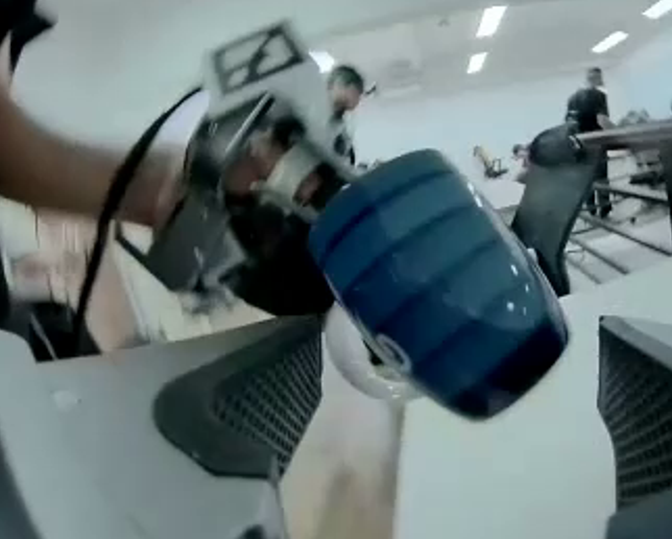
How far is point [226, 216] from me, looking through this camera?
A. 39.8 cm
B. 18.6 cm
Answer: B
Depth of point [211, 28] from the viewer?
A. 226.5 cm
B. 643.0 cm
C. 381.6 cm
Answer: A
Next: point [627, 134] or point [558, 446], which is closer to the camera?
A. point [558, 446]
B. point [627, 134]
Answer: A
Give me the depth of point [328, 191].
A. 9.8 cm
B. 15.2 cm
Answer: B
how far away is point [491, 1] from the camera in this shot
A. 344.9 cm
B. 146.7 cm
C. 528.7 cm
D. 224.9 cm
Answer: B
Distance between point [537, 247] and point [627, 134] please
A. 55.9 cm
B. 33.0 cm
C. 94.8 cm
D. 19.4 cm
Answer: A
